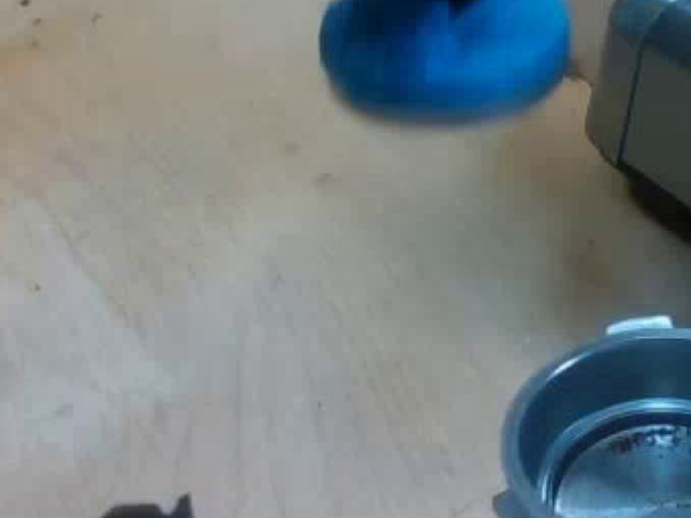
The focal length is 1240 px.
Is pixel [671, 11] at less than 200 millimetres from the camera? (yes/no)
no
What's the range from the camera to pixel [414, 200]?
359 millimetres
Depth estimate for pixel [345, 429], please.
300 millimetres
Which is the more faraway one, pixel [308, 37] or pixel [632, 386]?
pixel [308, 37]
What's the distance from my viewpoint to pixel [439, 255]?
339 millimetres
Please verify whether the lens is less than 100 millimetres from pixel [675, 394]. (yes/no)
no
